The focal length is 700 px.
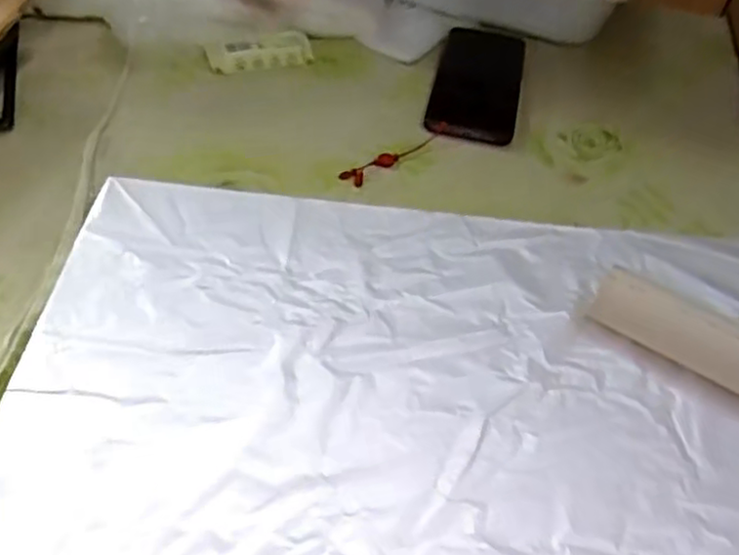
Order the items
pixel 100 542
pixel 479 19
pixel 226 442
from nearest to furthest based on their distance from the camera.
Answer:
pixel 100 542 < pixel 226 442 < pixel 479 19

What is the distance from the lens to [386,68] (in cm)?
65.0

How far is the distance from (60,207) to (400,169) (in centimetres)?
25.9

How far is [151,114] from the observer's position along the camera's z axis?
58.1cm

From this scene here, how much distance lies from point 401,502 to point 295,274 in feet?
0.57

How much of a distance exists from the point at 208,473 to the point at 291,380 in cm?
7.5

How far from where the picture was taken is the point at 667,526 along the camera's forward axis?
0.39m

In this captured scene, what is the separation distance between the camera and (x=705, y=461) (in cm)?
41.2

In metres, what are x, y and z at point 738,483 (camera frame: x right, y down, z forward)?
(0.212, 0.118, 0.402)

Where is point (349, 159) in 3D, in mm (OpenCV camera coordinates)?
(-16, -95, 567)

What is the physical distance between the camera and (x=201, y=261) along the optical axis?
48.8 centimetres

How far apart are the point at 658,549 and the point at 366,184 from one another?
1.057 ft

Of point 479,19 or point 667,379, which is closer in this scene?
point 667,379

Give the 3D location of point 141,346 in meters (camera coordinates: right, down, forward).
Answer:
(-0.144, 0.044, 0.443)

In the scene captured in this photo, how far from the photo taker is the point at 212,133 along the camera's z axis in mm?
576

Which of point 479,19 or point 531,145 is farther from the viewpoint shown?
point 479,19

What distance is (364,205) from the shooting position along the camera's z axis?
1.738 feet

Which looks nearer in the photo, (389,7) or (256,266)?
(256,266)

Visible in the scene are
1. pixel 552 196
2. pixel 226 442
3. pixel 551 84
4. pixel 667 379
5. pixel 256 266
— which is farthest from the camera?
pixel 551 84

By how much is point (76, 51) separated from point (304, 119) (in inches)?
8.77

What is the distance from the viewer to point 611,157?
59.2 centimetres

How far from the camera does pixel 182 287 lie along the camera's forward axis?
1.549 ft

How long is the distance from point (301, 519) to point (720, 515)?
0.767 feet
